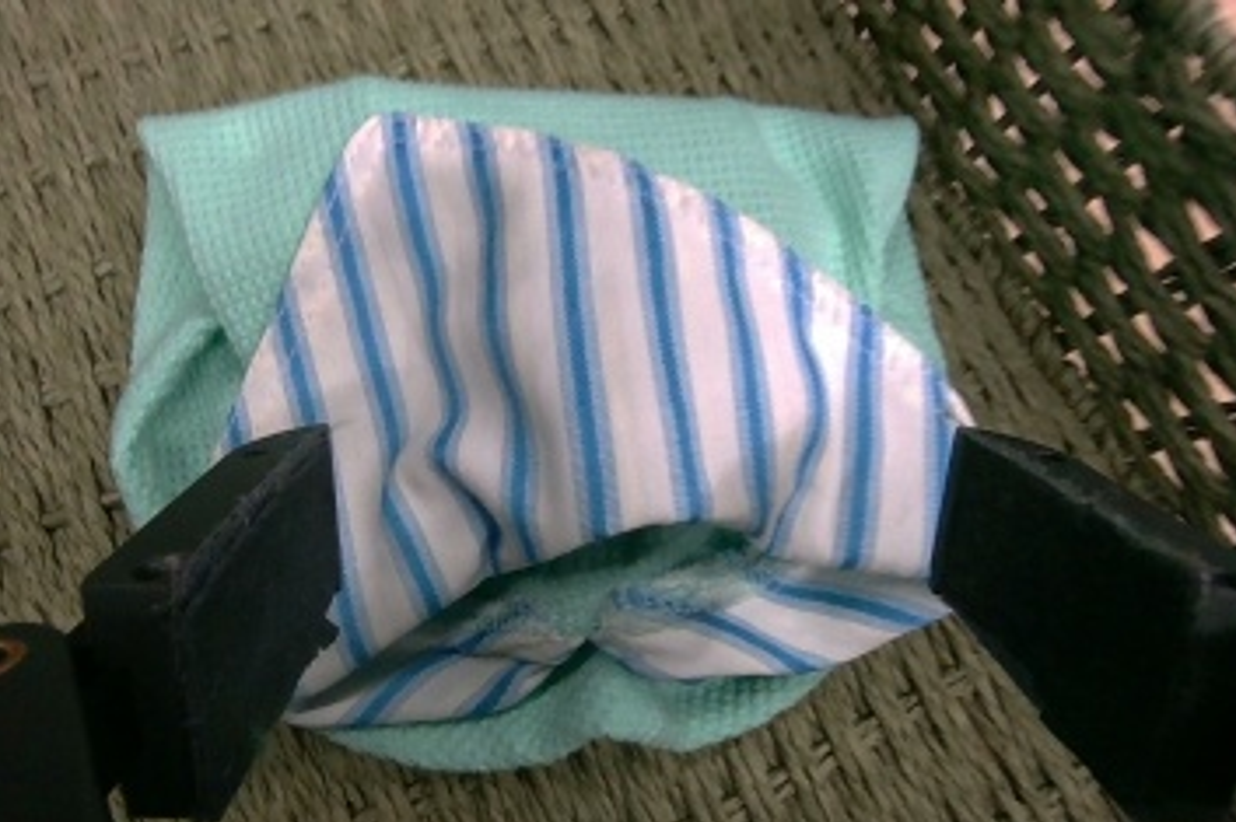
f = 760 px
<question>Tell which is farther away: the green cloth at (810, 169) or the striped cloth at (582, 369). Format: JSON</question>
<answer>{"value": "green cloth"}</answer>
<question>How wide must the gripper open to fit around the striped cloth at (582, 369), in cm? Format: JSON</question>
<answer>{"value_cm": 12.0}</answer>
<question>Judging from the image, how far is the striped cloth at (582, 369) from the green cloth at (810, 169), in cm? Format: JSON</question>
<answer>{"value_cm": 7.0}</answer>
